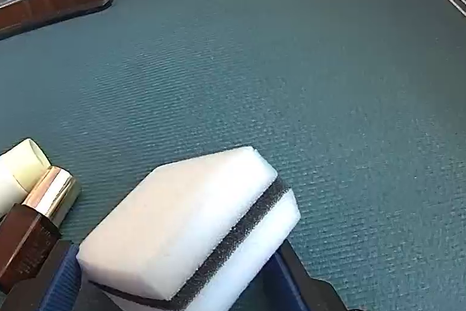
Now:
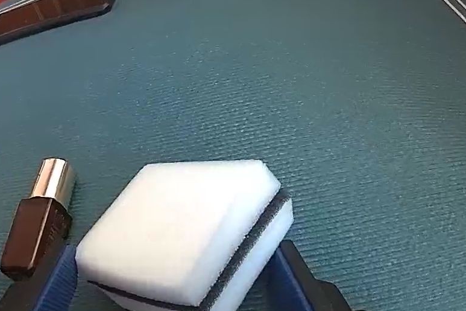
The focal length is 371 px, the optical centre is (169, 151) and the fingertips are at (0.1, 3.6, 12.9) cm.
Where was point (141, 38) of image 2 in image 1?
[146, 34]
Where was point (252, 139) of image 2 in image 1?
[271, 135]
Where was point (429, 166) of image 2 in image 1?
[437, 164]
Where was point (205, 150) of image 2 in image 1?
[221, 146]
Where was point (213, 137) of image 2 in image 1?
[230, 134]
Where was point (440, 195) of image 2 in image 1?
[447, 192]
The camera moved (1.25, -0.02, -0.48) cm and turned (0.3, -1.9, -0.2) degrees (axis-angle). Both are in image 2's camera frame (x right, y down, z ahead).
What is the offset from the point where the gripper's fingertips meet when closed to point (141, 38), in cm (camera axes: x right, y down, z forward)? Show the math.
Same point in image 1: (146, 34)
Lens distortion: small
With the camera's turn undone = (146, 34) rotated by (-0.3, 1.9, 0.2) degrees = (159, 36)
Disparity in x = 159 − 141 = 18 px
Pixels from centre = 159 − 169 = -10 px
Depth = (focal length × move right − pixels from centre × move ahead) ÷ disparity = (371 × 1.25 − (-10) × (-0.48)) ÷ 18 = (463.75 − 4.8) ÷ 18 = 458.95 ÷ 18 = 25.5 cm
Right of the camera ≈ -2.0 cm
Down from the camera ≈ -8.0 cm
From the fingertips = (right, down, depth) − fingertips = (-2.0, -8.0, 25.5) − (0.1, 3.6, 12.9) = (-2.1, -11.6, 12.6) cm
Would the fingertips close on that exact spot? no
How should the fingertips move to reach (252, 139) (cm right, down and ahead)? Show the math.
Same point in image 1: (271, 135)
Lens distortion: small
With the camera's turn undone = (271, 135) rotated by (-0.3, 1.9, 0.2) degrees = (284, 137)
Disparity in x = 284 − 252 = 32 px
Pixels from centre = 284 − 169 = 115 px
Depth = (focal length × move right − pixels from centre × move ahead) ÷ disparity = (371 × 1.25 − 115 × (-0.48)) ÷ 32 = (463.75 − (-55.2)) ÷ 32 = 518.95 ÷ 32 = 16.2 cm
Right of the camera = (x − centre x) × depth ÷ focal length = (252 − 169) × 16.2 ÷ 371 = 3.6 cm
Down from the camera = (y − centre y) × depth ÷ focal length = (139 − 151) × 16.2 ÷ 371 = -0.5 cm
From the fingertips = (right, down, depth) − fingertips = (3.6, -0.5, 16.2) − (0.1, 3.6, 12.9) = (3.5, -4.1, 3.3) cm
Would the fingertips close on that exact spot? no
